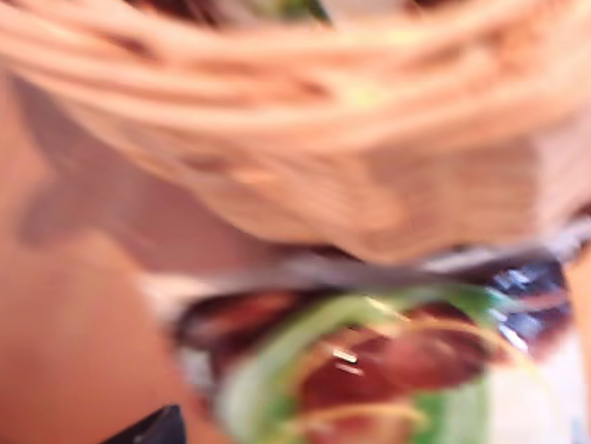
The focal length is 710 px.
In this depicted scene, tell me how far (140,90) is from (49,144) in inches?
5.98

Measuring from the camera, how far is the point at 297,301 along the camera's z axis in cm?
16.3

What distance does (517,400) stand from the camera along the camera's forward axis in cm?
14.9

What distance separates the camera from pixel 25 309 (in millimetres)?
231

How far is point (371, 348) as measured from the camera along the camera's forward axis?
153 mm

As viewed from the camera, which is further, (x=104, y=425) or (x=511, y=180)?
(x=104, y=425)

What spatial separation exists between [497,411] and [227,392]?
2.29 inches

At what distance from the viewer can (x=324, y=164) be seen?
102mm

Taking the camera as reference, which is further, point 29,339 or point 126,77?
point 29,339

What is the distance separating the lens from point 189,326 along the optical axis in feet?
0.550

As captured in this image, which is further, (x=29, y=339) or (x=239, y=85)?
(x=29, y=339)

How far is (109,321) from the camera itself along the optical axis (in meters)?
0.222

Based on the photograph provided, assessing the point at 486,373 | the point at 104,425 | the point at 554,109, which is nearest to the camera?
the point at 554,109

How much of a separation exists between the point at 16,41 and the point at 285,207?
4.7 centimetres

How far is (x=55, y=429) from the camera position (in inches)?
8.63

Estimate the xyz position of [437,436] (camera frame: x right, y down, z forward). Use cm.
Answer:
(2.9, 4.4, 14.2)

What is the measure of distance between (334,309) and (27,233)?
12.2 cm

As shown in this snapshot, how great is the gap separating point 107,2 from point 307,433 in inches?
3.38

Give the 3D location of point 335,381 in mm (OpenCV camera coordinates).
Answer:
(8, 34, 149)

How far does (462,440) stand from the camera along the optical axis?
14.2 cm

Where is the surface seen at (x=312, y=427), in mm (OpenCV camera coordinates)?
(3, 42, 142)

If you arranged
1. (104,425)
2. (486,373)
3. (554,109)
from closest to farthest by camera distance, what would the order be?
1. (554,109)
2. (486,373)
3. (104,425)

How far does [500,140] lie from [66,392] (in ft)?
0.559
